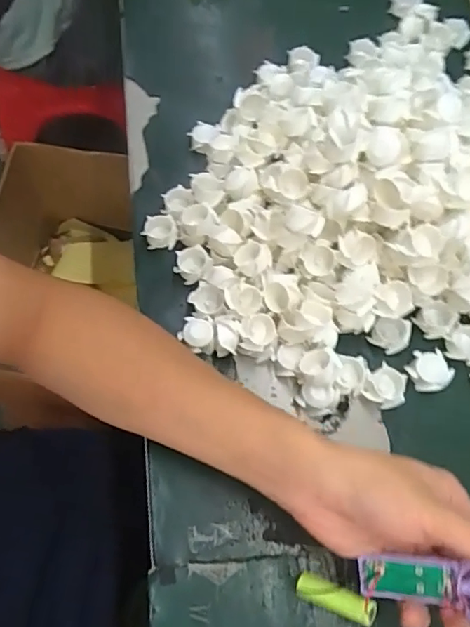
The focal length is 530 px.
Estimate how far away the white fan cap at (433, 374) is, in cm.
41.7
